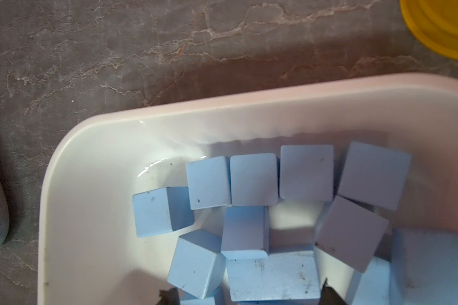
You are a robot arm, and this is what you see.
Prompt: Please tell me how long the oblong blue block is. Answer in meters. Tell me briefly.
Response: It's about 0.059 metres long.

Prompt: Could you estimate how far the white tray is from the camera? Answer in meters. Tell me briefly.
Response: About 0.103 metres from the camera.

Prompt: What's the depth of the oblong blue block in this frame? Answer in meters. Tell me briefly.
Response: Its depth is about 0.144 metres.

